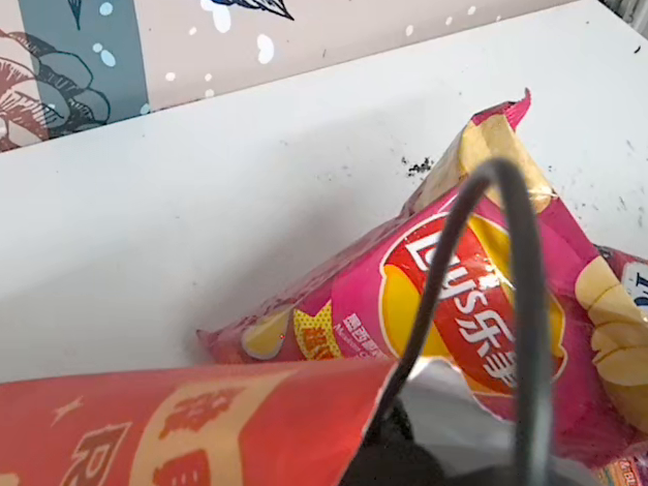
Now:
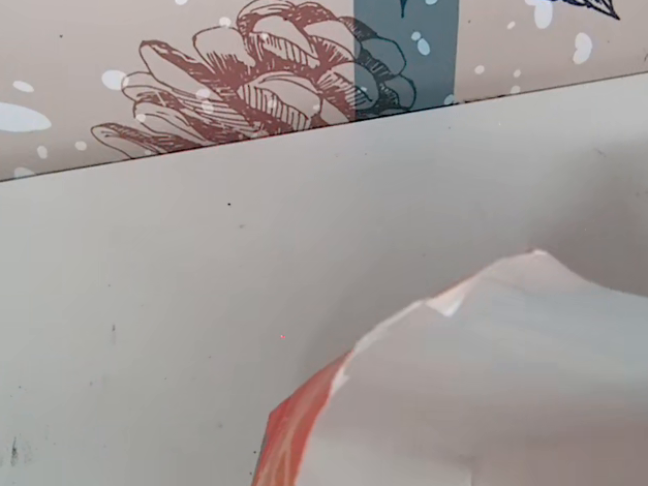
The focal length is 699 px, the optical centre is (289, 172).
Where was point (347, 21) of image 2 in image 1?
[19, 36]
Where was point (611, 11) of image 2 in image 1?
[285, 13]
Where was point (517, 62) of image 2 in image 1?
[206, 66]
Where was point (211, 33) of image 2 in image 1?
out of view
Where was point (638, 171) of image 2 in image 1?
[318, 156]
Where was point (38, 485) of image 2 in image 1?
out of view
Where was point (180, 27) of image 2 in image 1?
out of view
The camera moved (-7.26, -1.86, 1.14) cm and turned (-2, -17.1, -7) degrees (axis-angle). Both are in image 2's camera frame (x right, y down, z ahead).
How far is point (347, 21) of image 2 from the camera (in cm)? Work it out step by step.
In image 1: (19, 36)
Lens distortion: small, but non-square pixels can throw off triangulation
Depth ≈ 54.4 cm
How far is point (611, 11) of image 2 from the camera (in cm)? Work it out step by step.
In image 1: (285, 13)
Lens distortion: small, but non-square pixels can throw off triangulation
Depth ≈ 58.2 cm
